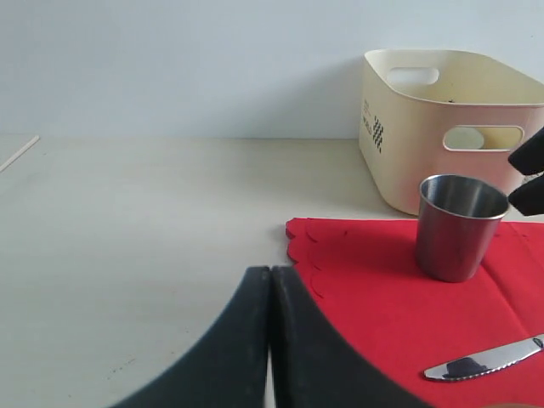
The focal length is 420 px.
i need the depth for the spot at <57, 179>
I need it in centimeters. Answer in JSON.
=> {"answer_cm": 55.5}
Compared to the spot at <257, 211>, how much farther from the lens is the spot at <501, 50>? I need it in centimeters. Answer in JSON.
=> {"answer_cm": 9.9}
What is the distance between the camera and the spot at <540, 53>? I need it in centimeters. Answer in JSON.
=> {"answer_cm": 58.8}
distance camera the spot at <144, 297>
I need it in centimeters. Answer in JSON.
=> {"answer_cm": 37.3}
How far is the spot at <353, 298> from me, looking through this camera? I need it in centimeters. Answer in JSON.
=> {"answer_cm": 36.3}
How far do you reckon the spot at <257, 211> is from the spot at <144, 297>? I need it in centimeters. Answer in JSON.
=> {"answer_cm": 16.5}
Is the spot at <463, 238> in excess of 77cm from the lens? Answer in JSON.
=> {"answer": false}
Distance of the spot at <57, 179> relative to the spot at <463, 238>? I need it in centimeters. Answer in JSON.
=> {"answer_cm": 48.9}
